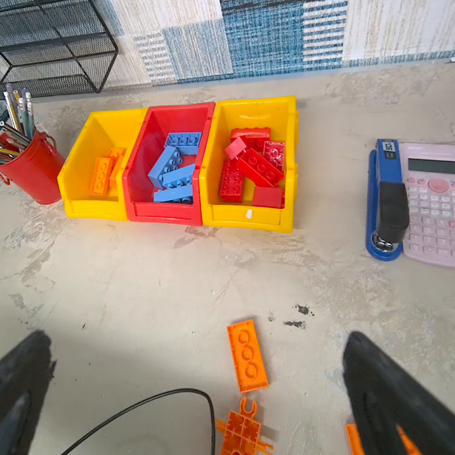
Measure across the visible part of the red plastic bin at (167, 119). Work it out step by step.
Physical size: about 18.4 cm
Edge pixels: (159, 222), (172, 105)
Apparent size = sqrt((172 - 159)^2 + (222 - 105)^2) = 118 px
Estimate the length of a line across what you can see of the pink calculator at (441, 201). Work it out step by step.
Physical size: about 15.1 cm
Edge pixels: (439, 144), (444, 266)
Apparent size = sqrt((444 - 439)^2 + (266 - 144)^2) = 122 px
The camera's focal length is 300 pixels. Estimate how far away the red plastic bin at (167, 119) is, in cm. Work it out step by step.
Depth = focal length * physical size / apparent size = 300 * 18.4 / 118 = 46.8 cm
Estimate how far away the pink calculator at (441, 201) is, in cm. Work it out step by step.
Depth = focal length * physical size / apparent size = 300 * 15.1 / 122 = 37.1 cm
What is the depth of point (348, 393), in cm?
9.3
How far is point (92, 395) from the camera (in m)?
0.367
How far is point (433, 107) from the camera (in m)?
0.449
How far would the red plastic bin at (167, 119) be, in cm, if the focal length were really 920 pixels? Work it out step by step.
Depth = focal length * physical size / apparent size = 920 * 18.4 / 118 = 143.5 cm
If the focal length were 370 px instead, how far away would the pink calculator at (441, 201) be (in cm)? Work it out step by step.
Depth = focal length * physical size / apparent size = 370 * 15.1 / 122 = 45.8 cm
